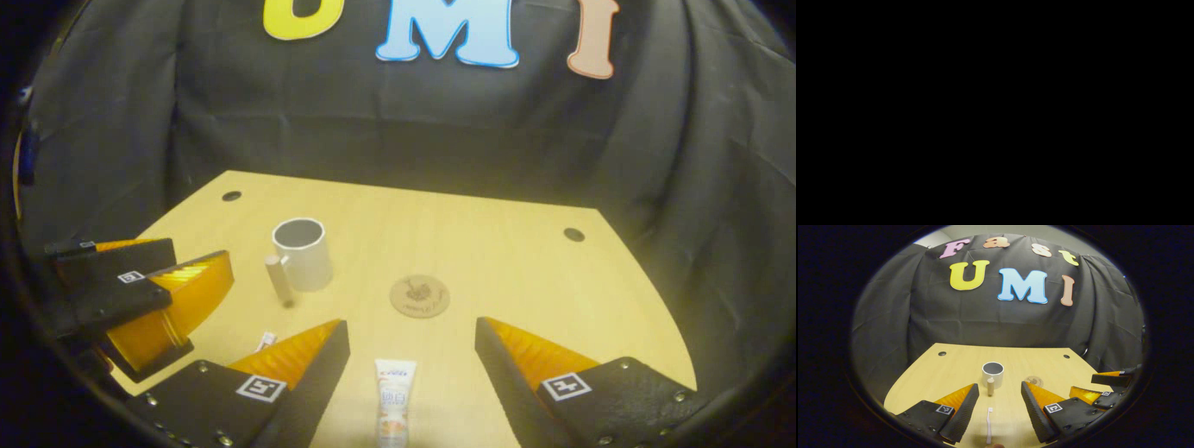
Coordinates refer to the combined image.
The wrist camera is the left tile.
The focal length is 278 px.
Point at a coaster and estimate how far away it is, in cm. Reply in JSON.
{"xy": [420, 295], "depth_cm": 39.9}
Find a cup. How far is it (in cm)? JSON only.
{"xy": [303, 253], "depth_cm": 34.5}
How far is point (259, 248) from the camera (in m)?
0.471
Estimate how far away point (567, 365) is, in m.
0.080
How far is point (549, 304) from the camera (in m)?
0.385
